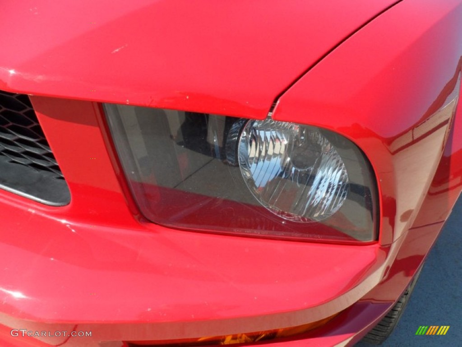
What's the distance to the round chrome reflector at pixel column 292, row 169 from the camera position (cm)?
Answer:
108.0 centimetres
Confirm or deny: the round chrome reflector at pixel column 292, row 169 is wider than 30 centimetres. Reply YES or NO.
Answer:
NO
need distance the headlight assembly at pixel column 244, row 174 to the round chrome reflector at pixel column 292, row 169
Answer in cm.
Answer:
6.9 centimetres
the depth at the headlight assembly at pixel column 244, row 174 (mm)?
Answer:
1090 millimetres
